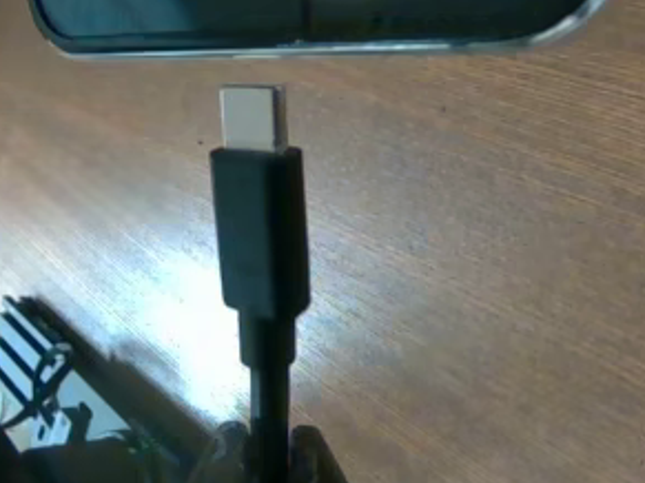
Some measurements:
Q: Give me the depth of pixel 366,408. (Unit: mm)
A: 347 mm
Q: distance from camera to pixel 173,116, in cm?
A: 45.1 cm
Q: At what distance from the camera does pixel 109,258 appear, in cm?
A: 48.0 cm
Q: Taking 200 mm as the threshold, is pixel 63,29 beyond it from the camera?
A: No
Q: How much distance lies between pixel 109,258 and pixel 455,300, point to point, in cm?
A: 25.6 cm
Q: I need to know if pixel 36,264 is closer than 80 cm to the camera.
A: Yes
